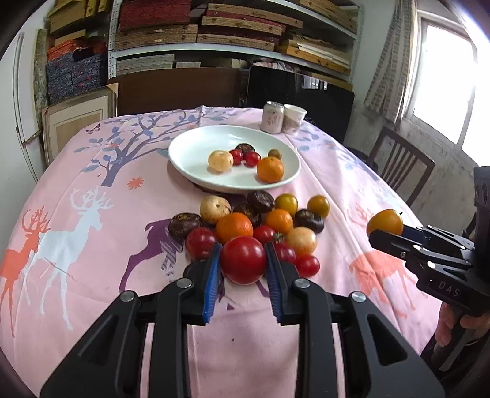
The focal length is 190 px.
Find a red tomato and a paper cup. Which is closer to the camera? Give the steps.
Red tomato: pixel (243, 259), depth ≈ 10.2 cm
Paper cup: pixel (294, 118), depth ≈ 51.0 cm
Compare the depths: 10.2 < 51.0
Closer: red tomato
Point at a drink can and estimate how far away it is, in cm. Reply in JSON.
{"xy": [273, 122], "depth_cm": 51.1}
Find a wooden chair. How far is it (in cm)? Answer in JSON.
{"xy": [401, 162], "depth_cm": 67.7}
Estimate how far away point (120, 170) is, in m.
0.313
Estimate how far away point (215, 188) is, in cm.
27.2
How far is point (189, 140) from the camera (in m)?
0.383
